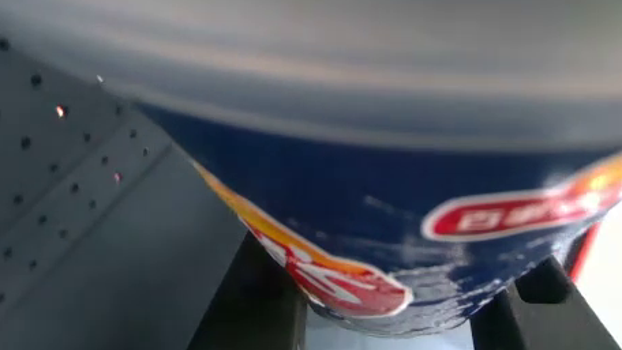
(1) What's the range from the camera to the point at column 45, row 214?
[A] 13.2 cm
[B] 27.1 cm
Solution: B
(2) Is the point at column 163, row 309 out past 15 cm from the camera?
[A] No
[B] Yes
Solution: B
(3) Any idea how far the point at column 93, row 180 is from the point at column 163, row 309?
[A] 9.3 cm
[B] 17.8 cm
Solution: A
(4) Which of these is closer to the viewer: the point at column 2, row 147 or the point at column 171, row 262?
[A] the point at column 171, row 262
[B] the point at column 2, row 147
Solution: B
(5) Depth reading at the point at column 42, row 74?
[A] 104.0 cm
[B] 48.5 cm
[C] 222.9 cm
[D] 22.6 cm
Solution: D
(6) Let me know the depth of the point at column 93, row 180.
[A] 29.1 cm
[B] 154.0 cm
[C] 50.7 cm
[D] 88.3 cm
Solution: A
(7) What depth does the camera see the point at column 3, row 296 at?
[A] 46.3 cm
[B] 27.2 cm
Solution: B
